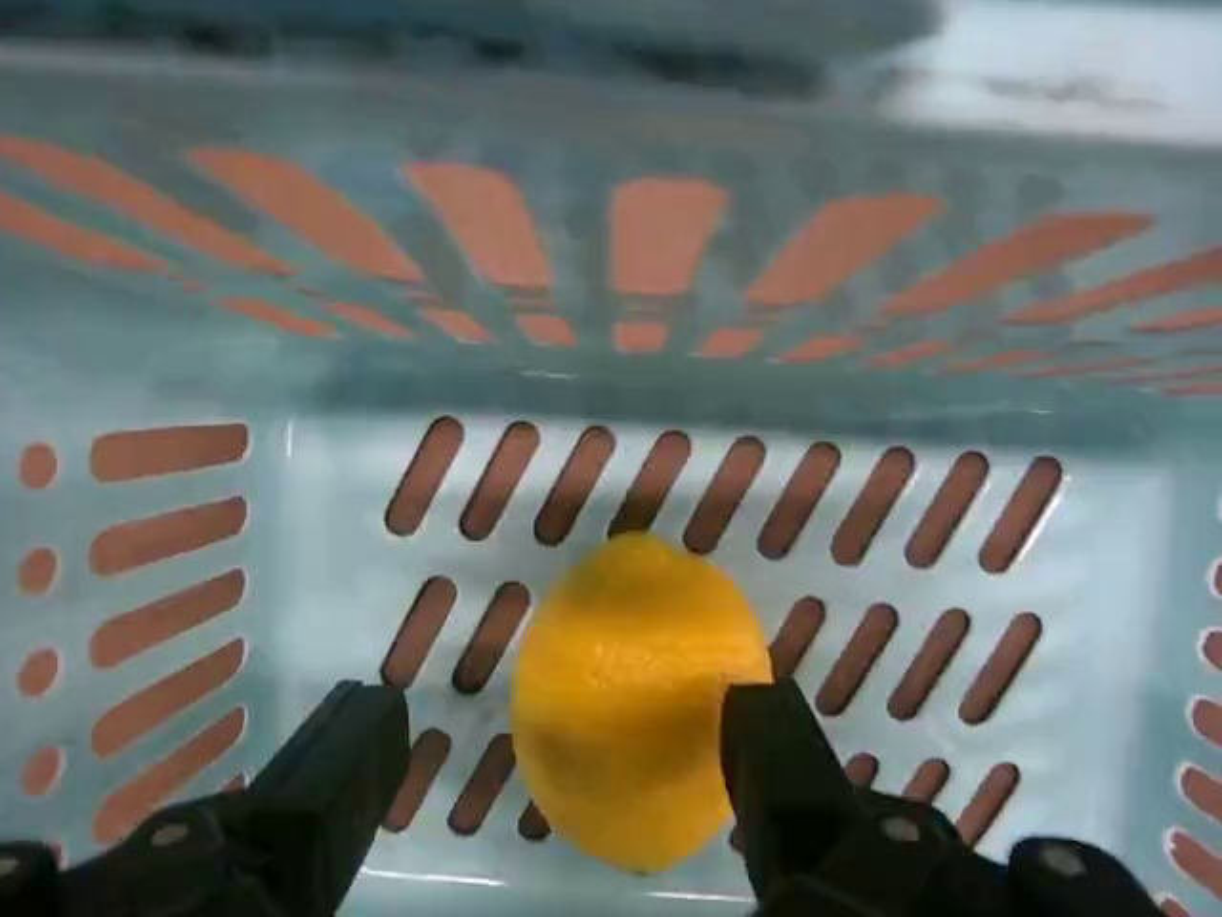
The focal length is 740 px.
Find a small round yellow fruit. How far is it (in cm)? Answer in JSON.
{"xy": [638, 700], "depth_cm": 16.4}
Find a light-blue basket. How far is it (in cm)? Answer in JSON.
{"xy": [631, 230], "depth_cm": 7.9}
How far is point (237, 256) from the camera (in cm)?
10.2
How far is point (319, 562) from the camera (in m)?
0.21
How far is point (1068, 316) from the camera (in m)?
0.11
